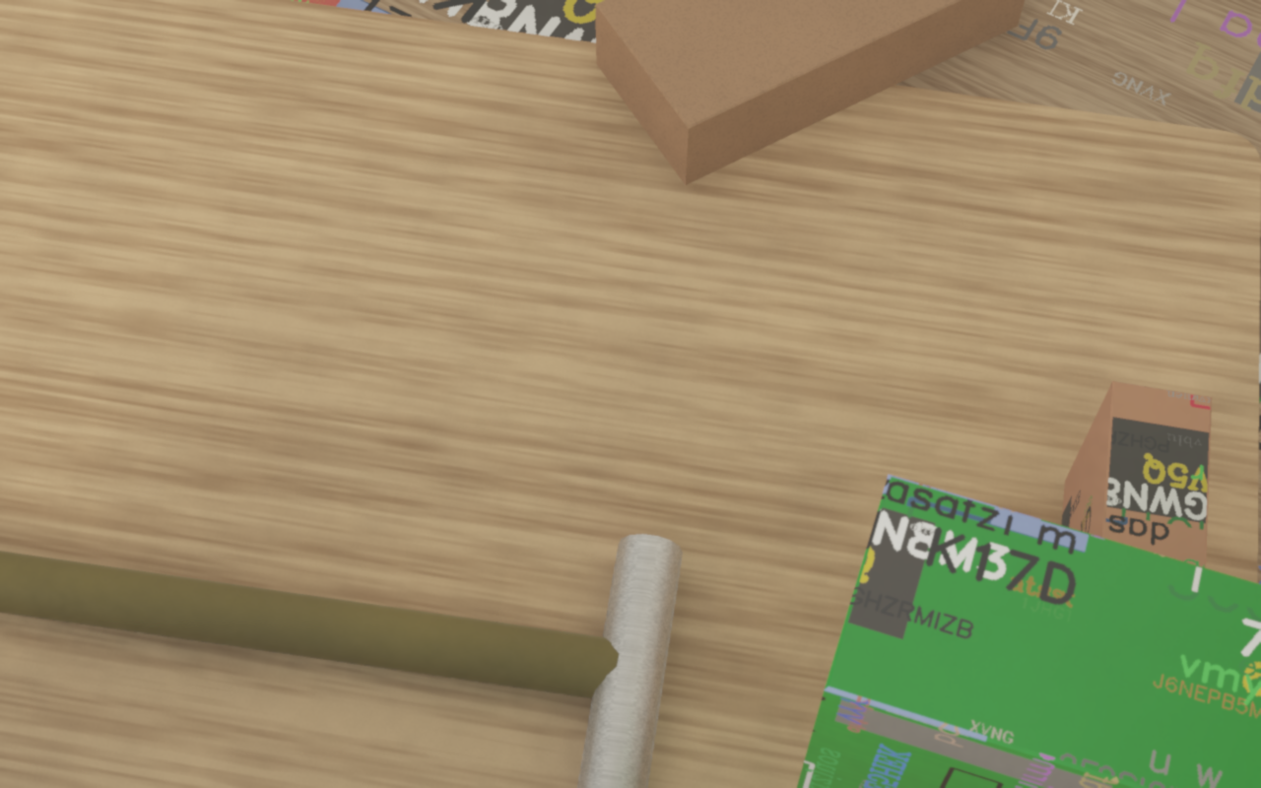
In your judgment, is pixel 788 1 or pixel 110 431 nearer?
pixel 110 431

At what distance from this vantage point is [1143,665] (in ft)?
1.35

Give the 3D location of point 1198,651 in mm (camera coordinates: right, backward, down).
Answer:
(130, -415, 59)

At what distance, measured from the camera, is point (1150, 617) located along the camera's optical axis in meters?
0.42

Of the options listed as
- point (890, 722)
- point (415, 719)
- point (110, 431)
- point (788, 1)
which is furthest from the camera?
point (788, 1)

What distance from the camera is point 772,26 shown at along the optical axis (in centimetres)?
84.8

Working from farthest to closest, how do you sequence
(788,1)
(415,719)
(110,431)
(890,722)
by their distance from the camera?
(788,1), (110,431), (415,719), (890,722)

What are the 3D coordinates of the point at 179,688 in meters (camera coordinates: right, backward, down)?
(-0.183, -0.736, 0.119)

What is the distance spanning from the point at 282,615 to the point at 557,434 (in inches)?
5.73

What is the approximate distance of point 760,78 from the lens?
2.733 feet

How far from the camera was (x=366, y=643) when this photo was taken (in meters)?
0.72

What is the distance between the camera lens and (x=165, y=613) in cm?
72.6

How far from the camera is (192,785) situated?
716 millimetres

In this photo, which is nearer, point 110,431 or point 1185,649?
point 1185,649

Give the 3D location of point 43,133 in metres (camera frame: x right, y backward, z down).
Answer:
(-0.282, -0.872, -0.125)

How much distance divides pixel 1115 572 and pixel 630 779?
1.017ft

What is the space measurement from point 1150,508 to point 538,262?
0.995ft

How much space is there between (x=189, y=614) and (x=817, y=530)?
0.26m

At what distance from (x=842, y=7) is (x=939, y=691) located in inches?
20.09

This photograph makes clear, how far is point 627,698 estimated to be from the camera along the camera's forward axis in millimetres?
707

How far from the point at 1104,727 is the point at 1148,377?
42.9cm

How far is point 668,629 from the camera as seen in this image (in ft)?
2.40

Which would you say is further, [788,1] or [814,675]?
[788,1]
